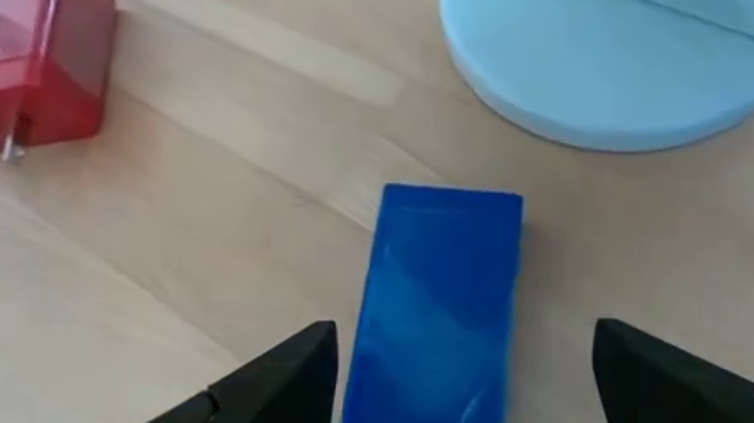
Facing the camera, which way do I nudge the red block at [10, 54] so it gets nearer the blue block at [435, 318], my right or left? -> left
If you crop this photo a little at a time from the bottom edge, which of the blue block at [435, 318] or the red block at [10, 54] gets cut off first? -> the blue block
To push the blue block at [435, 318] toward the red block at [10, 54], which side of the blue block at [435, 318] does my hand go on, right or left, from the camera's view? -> right
